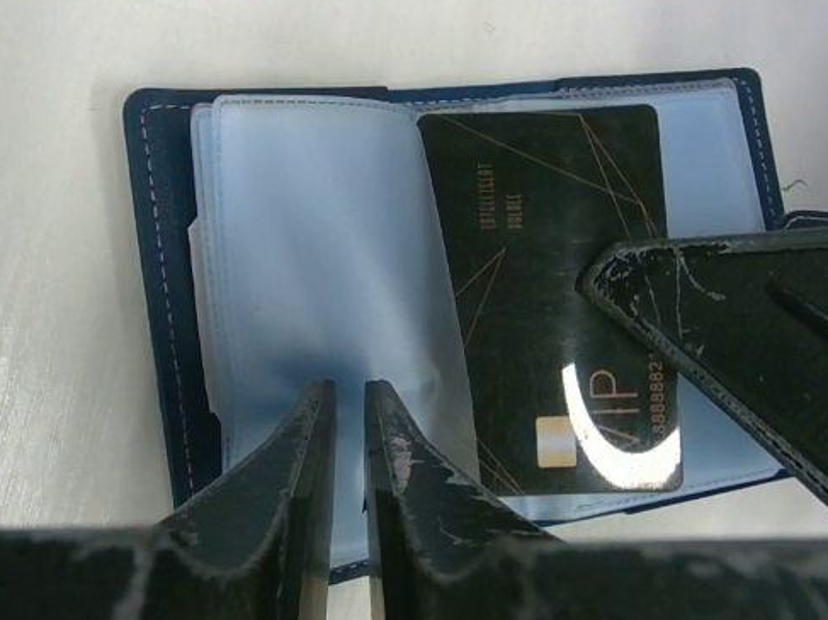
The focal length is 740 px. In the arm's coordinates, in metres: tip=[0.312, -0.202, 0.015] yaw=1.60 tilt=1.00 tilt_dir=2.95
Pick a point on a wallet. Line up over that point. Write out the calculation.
Wallet: at (288, 219)
Spot straight below the gripper: (334, 396)
Gap right in the image: about -0.014 m
Gap up in the image: about 0.034 m
Image right, in the arm's axes = (cos(yaw), sin(yaw)) = (cos(1.60), sin(1.60)) = (-0.029, 1.000)
Image up, in the arm's axes = (-sin(yaw), cos(yaw)) = (-1.000, -0.029)
Move = gap right * image right + gap up * image up = -0.014 * (-0.029, 1.000) + 0.034 * (-1.000, -0.029) = (-0.034, -0.015) m
Goal = tip + move = (0.312, -0.202) + (-0.034, -0.015) = (0.278, -0.217) m
Length of the move = sqrt((-0.034)^2 + (-0.015)^2) = 0.037 m
Lined up before the move (within 0.02 m)? 0.037 >= 0.02, so no
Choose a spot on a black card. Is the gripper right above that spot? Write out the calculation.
Black card: at (548, 180)
Spot straight below the gripper: (334, 396)
Gap right in the image: about 0.042 m
Gap up in the image: about 0.046 m
Image right, in the arm's axes = (cos(yaw), sin(yaw)) = (cos(1.60), sin(1.60)) = (-0.029, 1.000)
Image up, in the arm's axes = (-sin(yaw), cos(yaw)) = (-1.000, -0.029)
Move = gap right * image right + gap up * image up = 0.042 * (-0.029, 1.000) + 0.046 * (-1.000, -0.029) = (-0.047, 0.041) m
Goal = tip + move = (0.312, -0.202) + (-0.047, 0.041) = (0.265, -0.161) m
Length of the move = sqrt((-0.047)^2 + 0.041^2) = 0.062 m
Lined up (within 0.02 m)? 0.062 >= 0.02, so no
